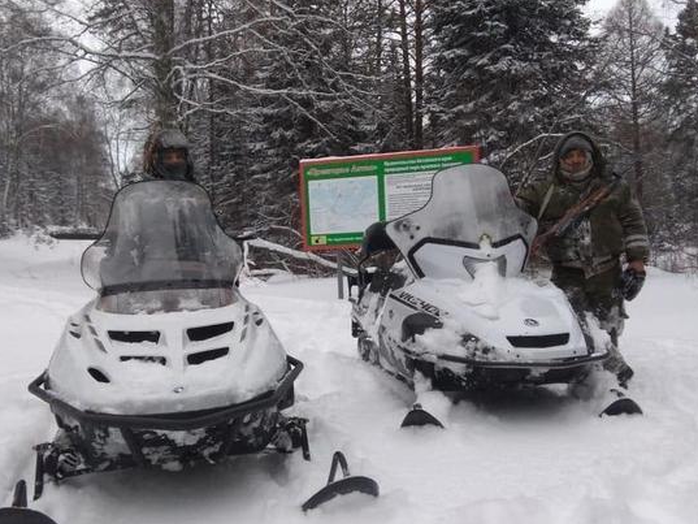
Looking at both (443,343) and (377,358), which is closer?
(443,343)

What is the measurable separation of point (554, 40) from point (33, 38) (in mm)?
11038

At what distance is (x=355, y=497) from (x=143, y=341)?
4.06 feet

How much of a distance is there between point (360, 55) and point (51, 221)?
170 feet

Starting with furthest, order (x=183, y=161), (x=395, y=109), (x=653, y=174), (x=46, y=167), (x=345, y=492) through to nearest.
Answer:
(x=46, y=167), (x=653, y=174), (x=395, y=109), (x=183, y=161), (x=345, y=492)

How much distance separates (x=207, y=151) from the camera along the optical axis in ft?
80.1

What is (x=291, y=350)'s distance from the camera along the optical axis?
6.02 metres

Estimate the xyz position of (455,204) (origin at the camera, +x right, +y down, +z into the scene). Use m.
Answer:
(0.80, -0.43, 4.55)

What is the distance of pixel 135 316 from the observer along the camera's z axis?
9.51ft

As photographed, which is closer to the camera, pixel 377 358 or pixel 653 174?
pixel 377 358

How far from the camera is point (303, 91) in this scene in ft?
36.1

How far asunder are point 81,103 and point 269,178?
6763mm

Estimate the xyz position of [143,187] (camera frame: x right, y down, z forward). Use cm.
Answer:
(-121, -44, 352)

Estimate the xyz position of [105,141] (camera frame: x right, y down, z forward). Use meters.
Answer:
(-12.26, -6.08, 30.09)

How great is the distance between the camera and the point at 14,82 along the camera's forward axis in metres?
11.2

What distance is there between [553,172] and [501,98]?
973 centimetres

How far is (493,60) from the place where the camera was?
14232 mm

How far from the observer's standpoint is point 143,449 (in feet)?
8.31

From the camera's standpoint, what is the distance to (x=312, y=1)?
16188 millimetres

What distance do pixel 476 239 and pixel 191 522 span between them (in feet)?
8.90

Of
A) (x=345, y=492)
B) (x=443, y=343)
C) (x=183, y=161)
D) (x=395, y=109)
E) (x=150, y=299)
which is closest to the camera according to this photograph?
(x=345, y=492)

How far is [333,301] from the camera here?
9.35 metres
